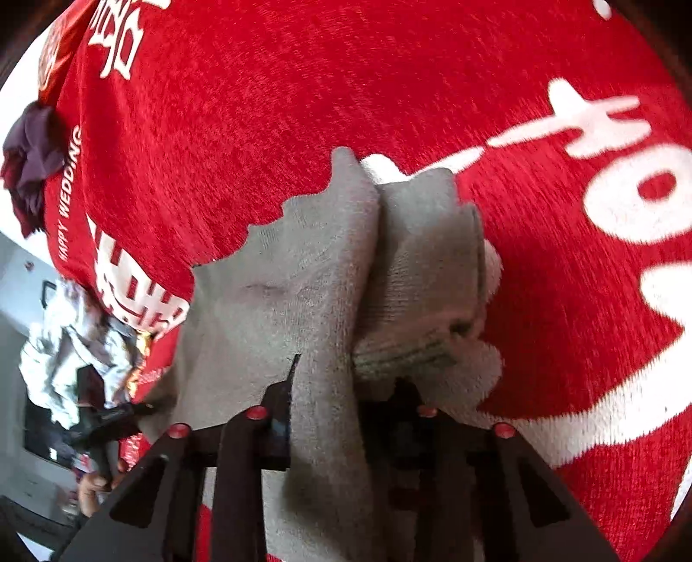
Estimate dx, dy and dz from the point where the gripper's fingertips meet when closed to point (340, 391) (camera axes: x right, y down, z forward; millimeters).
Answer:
(-1, -6, -50)

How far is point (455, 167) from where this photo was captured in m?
0.17

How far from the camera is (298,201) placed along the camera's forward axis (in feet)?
0.77

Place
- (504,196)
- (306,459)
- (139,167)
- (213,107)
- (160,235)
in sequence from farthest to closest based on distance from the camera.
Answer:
1. (160,235)
2. (139,167)
3. (213,107)
4. (504,196)
5. (306,459)

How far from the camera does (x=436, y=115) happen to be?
16.2cm

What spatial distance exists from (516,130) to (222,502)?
26.4 centimetres

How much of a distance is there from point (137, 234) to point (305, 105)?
1.179 feet

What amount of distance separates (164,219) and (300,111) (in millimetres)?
259

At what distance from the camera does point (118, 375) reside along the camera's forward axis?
515 mm

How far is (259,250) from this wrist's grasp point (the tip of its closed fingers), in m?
0.18

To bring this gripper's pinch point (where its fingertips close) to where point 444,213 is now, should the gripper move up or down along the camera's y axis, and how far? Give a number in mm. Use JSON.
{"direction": "up", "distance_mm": 81}

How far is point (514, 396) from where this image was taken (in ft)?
0.26

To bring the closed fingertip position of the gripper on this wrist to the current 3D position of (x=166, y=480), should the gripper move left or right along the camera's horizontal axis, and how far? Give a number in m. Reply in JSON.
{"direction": "left", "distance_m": 0.047}

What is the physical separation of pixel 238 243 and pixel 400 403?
27.7 centimetres

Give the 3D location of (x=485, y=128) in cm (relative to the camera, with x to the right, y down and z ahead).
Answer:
(11.6, -13.3, 15.8)

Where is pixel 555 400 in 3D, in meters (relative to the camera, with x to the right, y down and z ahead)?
(0.079, 0.038, 0.068)

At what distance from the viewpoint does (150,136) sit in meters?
0.21

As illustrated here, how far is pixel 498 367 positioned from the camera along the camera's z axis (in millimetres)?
90

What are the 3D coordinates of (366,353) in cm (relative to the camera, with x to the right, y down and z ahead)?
(0.8, 1.9, 8.5)

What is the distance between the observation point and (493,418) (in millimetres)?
81

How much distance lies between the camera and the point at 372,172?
0.21 m

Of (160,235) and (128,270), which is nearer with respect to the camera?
(160,235)

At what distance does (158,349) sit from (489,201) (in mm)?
687

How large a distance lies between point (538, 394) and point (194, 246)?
39.4 cm

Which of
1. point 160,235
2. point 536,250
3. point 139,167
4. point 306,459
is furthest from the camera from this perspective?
point 160,235

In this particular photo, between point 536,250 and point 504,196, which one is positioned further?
point 504,196

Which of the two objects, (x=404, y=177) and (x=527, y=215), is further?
(x=404, y=177)
